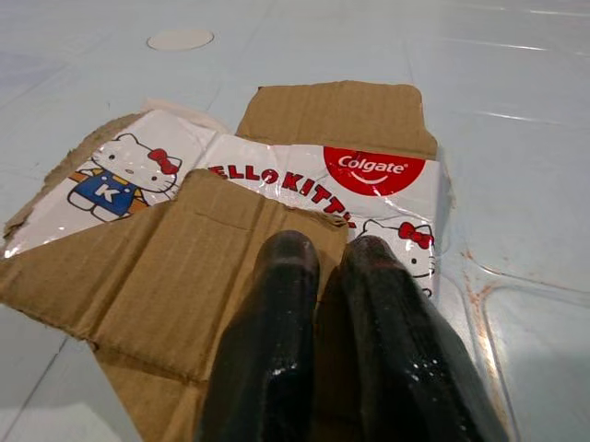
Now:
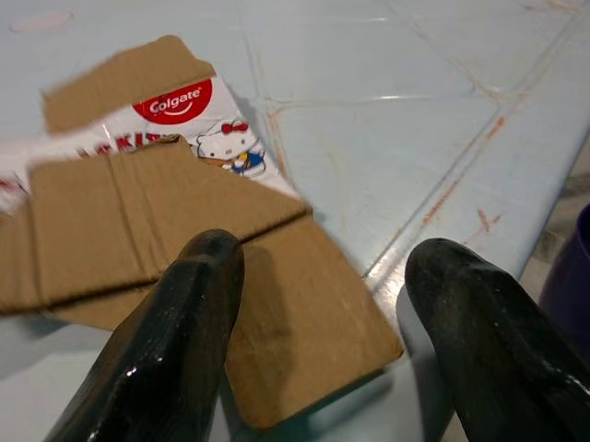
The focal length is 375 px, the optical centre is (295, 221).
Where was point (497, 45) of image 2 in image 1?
out of view
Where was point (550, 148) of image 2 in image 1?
out of view
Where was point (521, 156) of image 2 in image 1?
out of view
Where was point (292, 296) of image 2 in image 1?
out of view
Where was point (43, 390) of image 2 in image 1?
out of view
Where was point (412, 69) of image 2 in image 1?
out of view
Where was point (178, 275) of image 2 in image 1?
on the gripper
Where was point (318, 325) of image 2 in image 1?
out of view
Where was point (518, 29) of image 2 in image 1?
out of view
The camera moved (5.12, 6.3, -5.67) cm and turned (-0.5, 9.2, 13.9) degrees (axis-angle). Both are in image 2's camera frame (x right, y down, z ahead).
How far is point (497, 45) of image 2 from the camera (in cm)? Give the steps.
Same point in image 1: out of view, so can't triangulate
Depth ≈ 20.5 cm
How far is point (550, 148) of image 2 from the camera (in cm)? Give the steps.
Same point in image 1: out of view, so can't triangulate
Depth ≈ 14.4 cm
